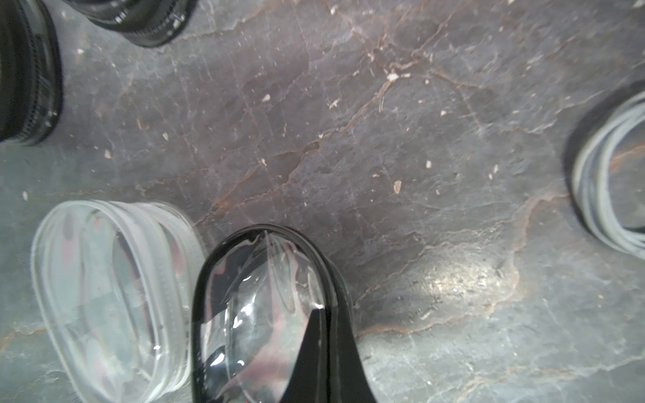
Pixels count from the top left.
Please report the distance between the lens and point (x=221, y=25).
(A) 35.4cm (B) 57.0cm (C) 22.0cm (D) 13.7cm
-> (D) 13.7cm
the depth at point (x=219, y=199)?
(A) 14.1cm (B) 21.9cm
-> (A) 14.1cm
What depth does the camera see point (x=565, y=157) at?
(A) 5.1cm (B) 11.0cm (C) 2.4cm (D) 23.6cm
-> (B) 11.0cm
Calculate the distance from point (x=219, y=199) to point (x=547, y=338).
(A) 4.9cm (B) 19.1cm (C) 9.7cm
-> (B) 19.1cm
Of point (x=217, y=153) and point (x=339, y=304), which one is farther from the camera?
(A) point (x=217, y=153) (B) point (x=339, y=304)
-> (A) point (x=217, y=153)
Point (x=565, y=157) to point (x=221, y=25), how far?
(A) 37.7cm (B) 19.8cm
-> (B) 19.8cm
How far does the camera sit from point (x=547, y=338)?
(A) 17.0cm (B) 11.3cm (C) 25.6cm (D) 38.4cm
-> (B) 11.3cm
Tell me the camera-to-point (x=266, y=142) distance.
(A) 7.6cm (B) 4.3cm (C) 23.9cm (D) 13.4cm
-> (D) 13.4cm
